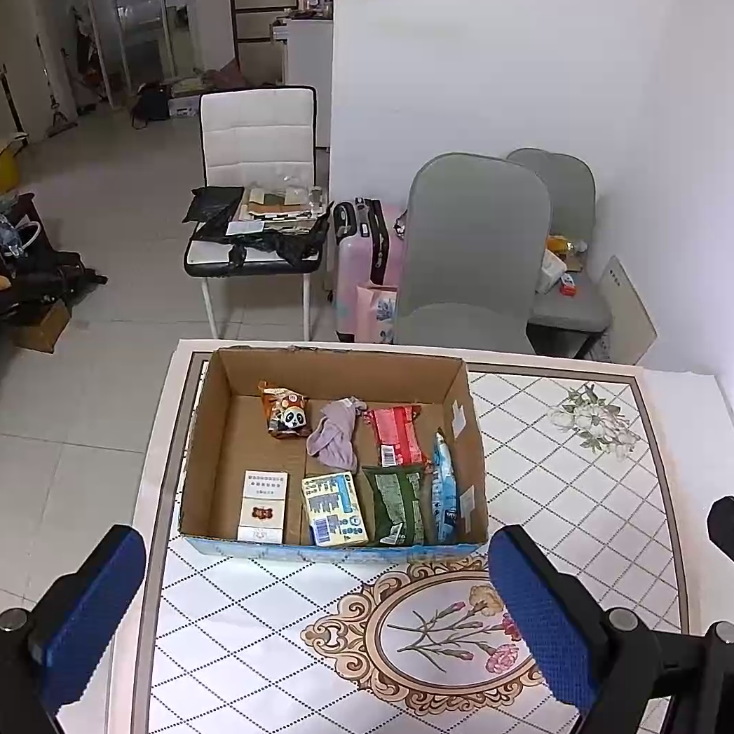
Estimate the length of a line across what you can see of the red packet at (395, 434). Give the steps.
Actual span: about 8.0 cm
Edges: (392, 407), (399, 465)
Span in the image = sqrt((399 - 392)^2 + (465 - 407)^2) = 58 px
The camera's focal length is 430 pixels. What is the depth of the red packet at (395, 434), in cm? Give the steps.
Distance = focal length * actual span / span in the image = 430 * 8.0 / 58 = 59.3 cm
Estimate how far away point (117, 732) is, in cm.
37.5
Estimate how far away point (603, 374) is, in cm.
66.8
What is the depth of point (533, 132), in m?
1.032
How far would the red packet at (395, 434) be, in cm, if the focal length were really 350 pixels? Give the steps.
Distance = focal length * actual span / span in the image = 350 * 8.0 / 58 = 48.3 cm
